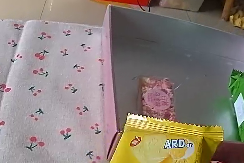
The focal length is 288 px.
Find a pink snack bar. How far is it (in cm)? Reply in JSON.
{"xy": [158, 97], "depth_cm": 27.9}
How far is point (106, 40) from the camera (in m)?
0.31
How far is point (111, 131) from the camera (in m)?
0.24
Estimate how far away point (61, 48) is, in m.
0.33
